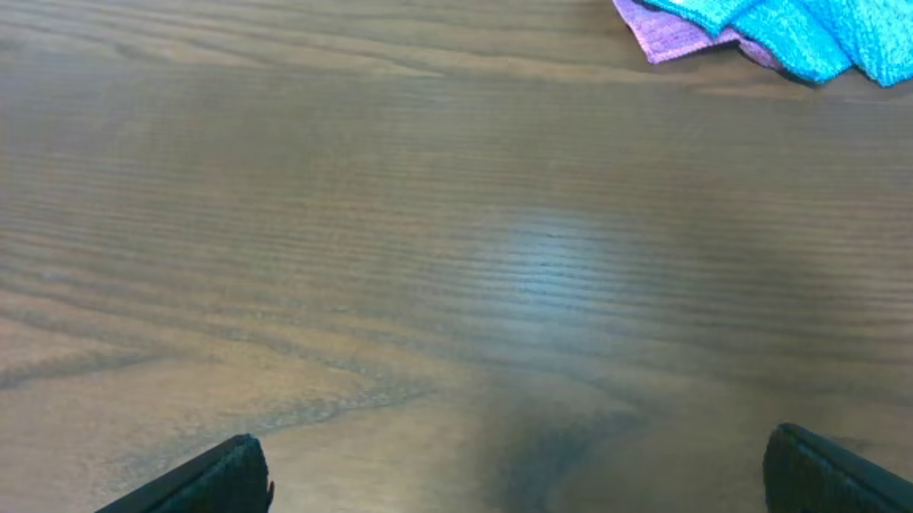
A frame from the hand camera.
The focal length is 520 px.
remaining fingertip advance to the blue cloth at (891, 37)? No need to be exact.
23 cm

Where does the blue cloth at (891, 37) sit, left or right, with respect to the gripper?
right

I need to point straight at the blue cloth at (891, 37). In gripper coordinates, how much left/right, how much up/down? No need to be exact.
right by 20 cm, up by 8 cm

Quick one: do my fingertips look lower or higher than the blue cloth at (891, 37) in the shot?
lower

